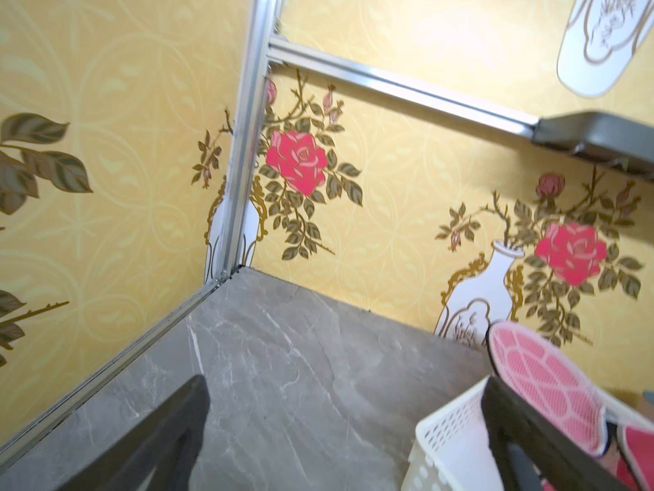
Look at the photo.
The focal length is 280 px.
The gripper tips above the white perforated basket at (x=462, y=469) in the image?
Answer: yes
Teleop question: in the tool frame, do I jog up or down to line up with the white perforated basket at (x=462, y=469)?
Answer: down
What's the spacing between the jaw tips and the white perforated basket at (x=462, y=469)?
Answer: 34.2 cm
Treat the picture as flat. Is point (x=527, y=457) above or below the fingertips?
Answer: below
